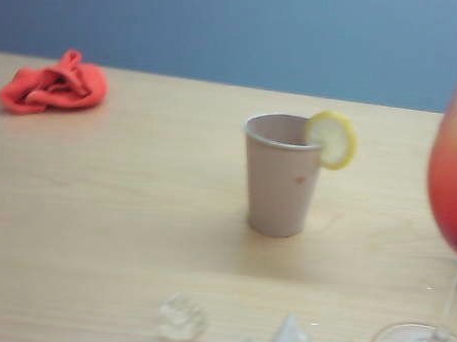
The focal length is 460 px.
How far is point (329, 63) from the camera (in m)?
0.791
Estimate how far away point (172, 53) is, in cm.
78.2
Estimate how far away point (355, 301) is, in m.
0.350
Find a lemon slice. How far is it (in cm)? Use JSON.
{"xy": [327, 130], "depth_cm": 36.3}
